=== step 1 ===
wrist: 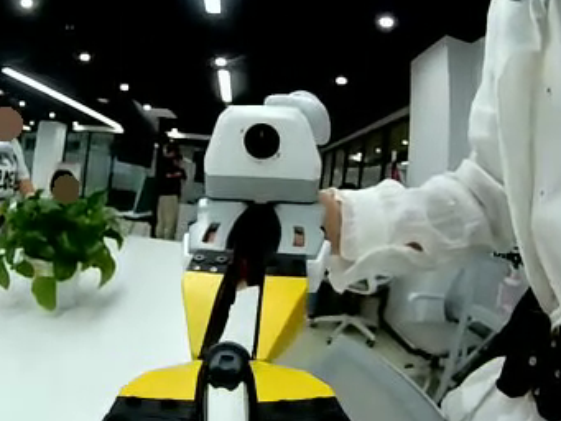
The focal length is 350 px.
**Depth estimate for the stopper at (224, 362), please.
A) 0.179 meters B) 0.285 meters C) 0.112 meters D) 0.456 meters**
C

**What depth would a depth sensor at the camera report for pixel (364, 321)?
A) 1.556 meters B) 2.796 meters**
B

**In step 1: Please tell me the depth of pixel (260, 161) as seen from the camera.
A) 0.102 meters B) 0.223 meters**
B

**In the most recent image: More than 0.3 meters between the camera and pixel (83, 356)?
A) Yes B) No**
A

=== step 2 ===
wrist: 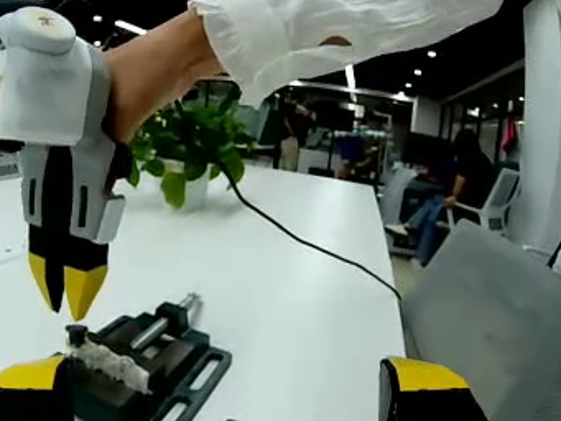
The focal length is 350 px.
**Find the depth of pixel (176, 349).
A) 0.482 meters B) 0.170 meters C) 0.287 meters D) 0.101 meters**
C

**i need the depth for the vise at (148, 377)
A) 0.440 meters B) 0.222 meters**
B

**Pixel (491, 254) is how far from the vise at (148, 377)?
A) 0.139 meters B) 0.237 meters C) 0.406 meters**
C

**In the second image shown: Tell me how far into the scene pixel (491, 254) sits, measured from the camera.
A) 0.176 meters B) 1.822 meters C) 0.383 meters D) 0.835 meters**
C

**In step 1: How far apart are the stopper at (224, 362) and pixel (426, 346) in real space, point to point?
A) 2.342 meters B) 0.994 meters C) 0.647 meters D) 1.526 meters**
A

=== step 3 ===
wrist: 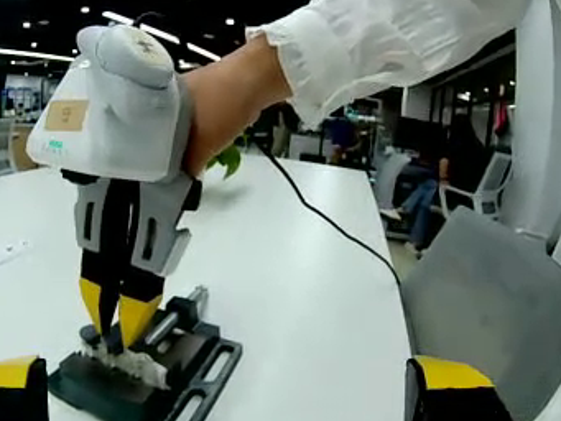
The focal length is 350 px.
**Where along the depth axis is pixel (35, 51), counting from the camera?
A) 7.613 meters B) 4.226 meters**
B

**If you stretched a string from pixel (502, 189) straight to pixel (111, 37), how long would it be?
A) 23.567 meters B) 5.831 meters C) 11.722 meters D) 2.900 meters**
D

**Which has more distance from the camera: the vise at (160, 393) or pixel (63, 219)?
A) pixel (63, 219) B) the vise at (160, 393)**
A

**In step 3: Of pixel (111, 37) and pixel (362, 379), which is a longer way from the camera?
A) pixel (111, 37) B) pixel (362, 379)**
B

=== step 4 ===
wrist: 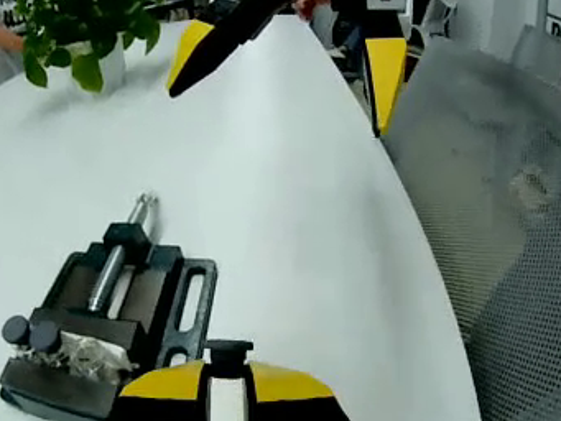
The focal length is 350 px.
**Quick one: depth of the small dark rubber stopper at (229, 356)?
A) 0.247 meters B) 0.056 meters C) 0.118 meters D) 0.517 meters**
C

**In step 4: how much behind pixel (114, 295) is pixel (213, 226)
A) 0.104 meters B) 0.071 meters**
A

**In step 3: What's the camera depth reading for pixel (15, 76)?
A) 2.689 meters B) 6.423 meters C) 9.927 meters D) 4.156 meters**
D

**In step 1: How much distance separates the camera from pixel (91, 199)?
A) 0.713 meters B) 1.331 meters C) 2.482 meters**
A

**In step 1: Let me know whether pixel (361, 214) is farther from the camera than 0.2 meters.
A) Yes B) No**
A

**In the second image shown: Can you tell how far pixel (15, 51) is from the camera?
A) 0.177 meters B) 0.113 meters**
B

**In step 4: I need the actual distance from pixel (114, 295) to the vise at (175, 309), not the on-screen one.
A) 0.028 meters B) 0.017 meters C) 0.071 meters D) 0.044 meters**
D

